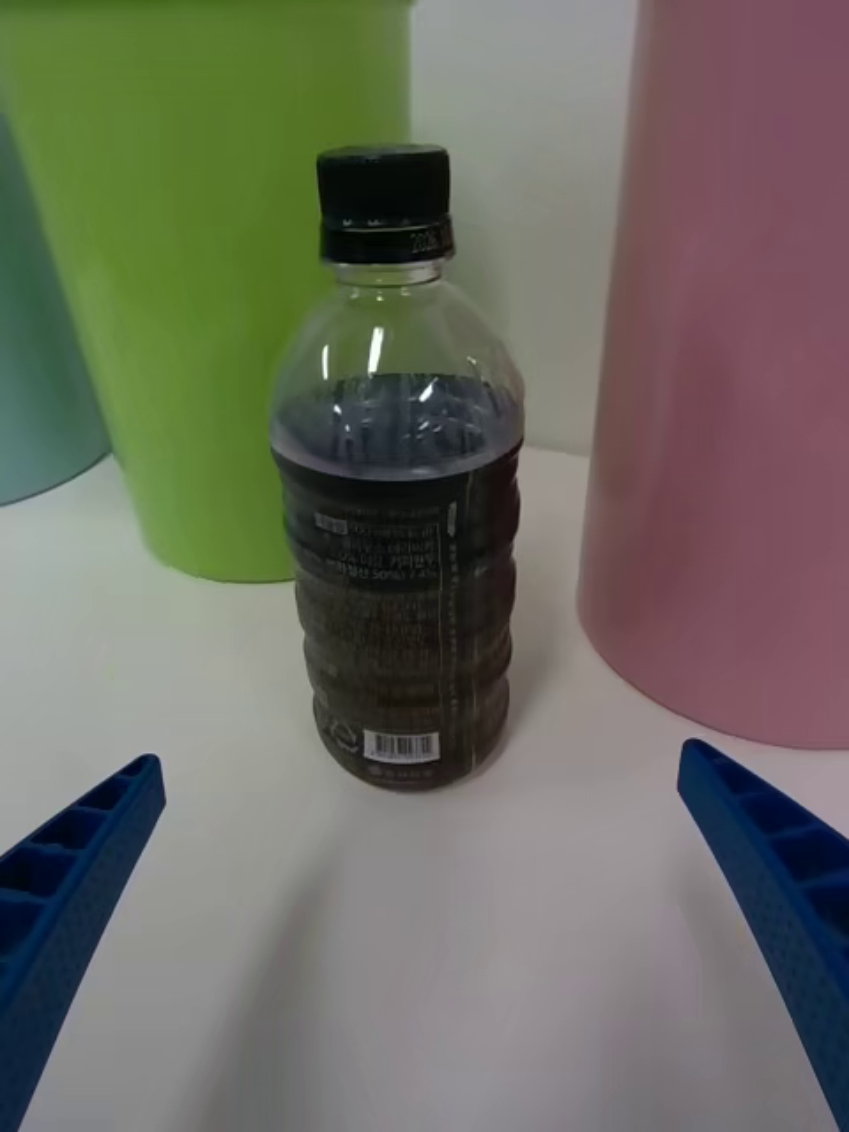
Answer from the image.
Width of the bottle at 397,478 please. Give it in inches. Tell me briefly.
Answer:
The width of the bottle at 397,478 is 2.4 in.
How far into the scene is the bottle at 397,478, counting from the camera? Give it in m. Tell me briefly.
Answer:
In camera coordinates, the bottle at 397,478 has a depth of 0.160 m.
